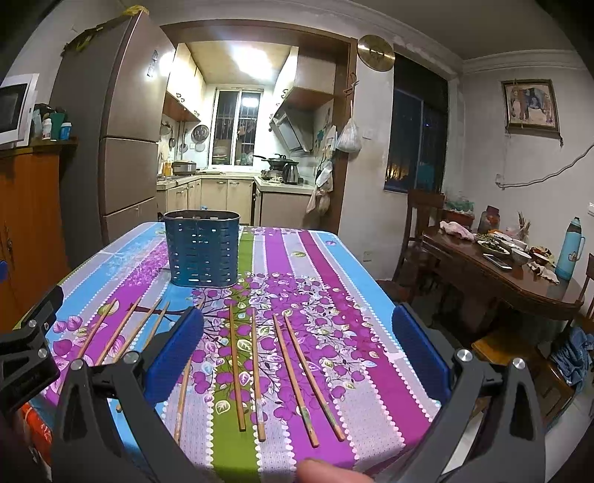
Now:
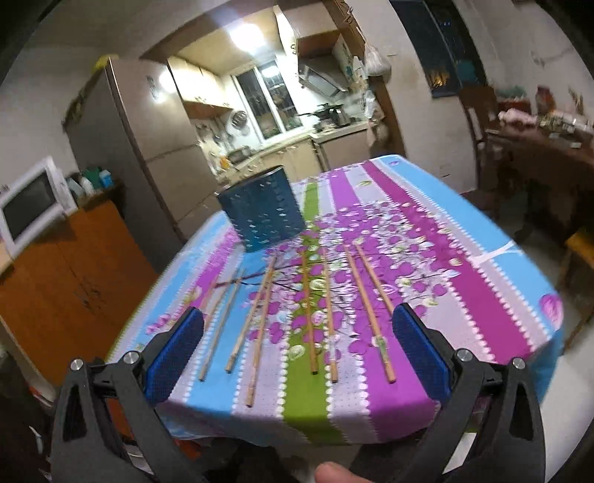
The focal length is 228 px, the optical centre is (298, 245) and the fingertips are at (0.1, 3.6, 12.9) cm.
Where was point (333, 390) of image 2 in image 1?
[262, 448]
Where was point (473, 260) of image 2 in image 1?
[390, 356]
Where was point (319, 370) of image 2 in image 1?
[246, 428]
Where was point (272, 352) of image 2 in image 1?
[197, 402]
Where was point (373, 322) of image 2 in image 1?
[297, 394]
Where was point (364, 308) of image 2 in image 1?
[289, 380]
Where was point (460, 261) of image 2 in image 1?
[378, 354]
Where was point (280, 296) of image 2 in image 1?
[205, 345]
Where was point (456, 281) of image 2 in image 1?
[372, 371]
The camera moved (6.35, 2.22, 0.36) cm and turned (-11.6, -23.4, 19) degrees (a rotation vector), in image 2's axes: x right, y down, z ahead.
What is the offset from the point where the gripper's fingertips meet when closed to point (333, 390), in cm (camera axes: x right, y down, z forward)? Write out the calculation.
In image 1: (262, 448)
Lens distortion: large, but it mostly cancels out here
Without the rotation = (262, 448) rotated by (11.6, 23.4, -19) degrees = (411, 374)
Disparity in x = 411 - 333 = 78 px
Pixels from centre = 411 - 298 = 113 px
Depth = (focal length · move right - pixels from centre · move ahead) / disparity = (228 · 6.35 - 113 · 0.36) / 78 = (1447.8 - 40.68) / 78 = 1407.12 / 78 = 18.0 cm
Right of the camera ≈ 3.3 cm
Down from the camera ≈ 13.5 cm
Offset = (right, down, depth) - fingertips = (3.3, 13.5, 18.0) - (0.1, 3.6, 12.9) = (3.2, 9.9, 5.1) cm
If I closed now, would that point be between the fingertips? no
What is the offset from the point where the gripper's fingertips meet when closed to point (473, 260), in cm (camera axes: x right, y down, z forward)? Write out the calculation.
In image 1: (390, 356)
Lens distortion: too large to triangulate
Depth by eye ≈ 22.9 cm
Right of the camera ≈ 22.6 cm
Down from the camera ≈ 1.9 cm
Offset = (right, down, depth) - fingertips = (22.6, 1.9, 22.9) - (0.1, 3.6, 12.9) = (22.5, -1.7, 10.0) cm
If I closed now, would that point be between the fingertips? no
